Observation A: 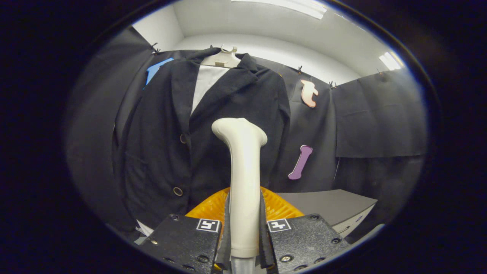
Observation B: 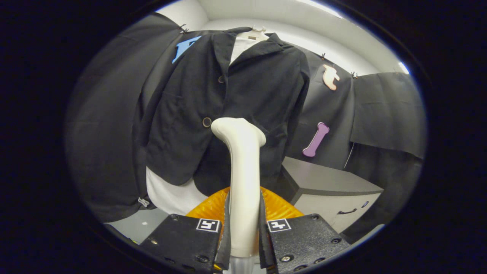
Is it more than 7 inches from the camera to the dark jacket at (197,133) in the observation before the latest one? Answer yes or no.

Yes.

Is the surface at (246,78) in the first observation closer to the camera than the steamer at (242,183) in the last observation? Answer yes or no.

No.

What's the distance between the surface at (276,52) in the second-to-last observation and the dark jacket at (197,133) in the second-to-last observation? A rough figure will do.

54 inches.

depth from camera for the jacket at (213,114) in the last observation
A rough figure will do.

10 inches.

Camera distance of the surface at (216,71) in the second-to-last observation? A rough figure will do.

11 inches.

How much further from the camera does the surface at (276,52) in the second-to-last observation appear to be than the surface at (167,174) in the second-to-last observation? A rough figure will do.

30 inches.

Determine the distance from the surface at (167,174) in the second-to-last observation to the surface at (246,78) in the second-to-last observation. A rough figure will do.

12 inches.

